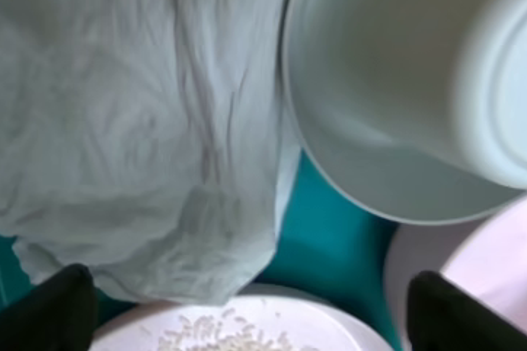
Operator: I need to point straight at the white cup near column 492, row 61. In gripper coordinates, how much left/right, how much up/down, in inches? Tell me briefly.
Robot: It's 2.0 in right and 1.6 in up.
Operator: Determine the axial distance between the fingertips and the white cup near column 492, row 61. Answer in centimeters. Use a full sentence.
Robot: Along where the gripper points, the separation between its tips and the white cup near column 492, row 61 is 2.2 cm.
